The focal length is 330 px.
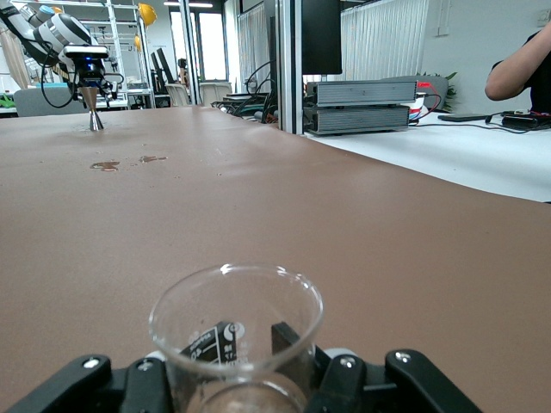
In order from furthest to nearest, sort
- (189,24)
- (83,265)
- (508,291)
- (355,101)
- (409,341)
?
(189,24) → (355,101) → (83,265) → (508,291) → (409,341)

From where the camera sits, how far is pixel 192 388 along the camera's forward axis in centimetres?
9.3

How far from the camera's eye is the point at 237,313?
0.139 meters

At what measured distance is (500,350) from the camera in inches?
6.09

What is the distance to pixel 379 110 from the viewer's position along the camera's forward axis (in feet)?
2.617

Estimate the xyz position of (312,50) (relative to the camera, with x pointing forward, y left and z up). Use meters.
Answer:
(1.078, -0.113, 0.513)

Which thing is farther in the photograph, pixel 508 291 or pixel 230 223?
pixel 230 223

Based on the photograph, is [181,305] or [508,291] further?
[508,291]

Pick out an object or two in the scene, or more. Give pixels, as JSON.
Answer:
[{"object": "glass cup", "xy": [236, 337]}]

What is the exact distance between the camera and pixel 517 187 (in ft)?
1.331

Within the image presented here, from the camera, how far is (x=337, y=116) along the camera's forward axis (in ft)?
2.562

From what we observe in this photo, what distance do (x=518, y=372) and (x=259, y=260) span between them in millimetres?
156

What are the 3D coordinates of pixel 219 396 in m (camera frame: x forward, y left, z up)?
(0.103, 0.018, -0.059)

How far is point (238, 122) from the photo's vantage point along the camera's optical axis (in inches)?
39.14

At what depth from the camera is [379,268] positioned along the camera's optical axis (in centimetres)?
22.6

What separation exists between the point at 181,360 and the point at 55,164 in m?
0.576

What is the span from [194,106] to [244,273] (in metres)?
1.666

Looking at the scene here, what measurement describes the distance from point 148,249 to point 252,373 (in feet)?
0.600
